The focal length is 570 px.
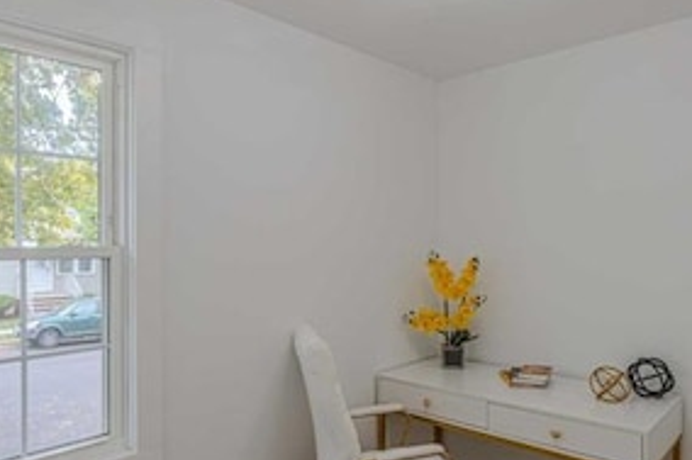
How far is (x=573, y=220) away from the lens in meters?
2.69

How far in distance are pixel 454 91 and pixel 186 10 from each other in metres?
1.60

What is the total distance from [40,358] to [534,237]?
2.21 meters

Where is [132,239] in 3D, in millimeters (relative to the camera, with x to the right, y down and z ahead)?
(-714, 37, 1864)

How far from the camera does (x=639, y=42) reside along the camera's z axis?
250cm

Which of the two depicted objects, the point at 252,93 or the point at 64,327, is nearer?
the point at 64,327

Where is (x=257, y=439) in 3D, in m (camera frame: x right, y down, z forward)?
(-0.36, 0.84, 2.21)

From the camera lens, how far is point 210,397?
2055 millimetres

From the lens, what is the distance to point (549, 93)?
2.77 m

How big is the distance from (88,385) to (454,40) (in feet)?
6.77

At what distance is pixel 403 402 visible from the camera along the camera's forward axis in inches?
102

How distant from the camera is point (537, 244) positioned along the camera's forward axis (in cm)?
281

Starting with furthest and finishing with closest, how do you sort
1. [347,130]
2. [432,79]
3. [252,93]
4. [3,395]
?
[432,79], [347,130], [252,93], [3,395]

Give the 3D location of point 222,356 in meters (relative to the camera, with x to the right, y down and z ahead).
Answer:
(-0.47, 0.48, 2.11)

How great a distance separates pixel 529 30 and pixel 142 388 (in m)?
2.12

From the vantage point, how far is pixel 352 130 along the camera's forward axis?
2.67 meters

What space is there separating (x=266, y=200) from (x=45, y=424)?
3.62 ft

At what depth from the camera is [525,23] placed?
2417 mm

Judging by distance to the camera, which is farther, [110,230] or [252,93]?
[252,93]

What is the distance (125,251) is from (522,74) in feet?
6.79

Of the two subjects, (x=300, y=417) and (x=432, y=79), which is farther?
(x=432, y=79)

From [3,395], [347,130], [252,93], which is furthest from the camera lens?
[347,130]

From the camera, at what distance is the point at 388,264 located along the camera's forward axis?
2864 millimetres
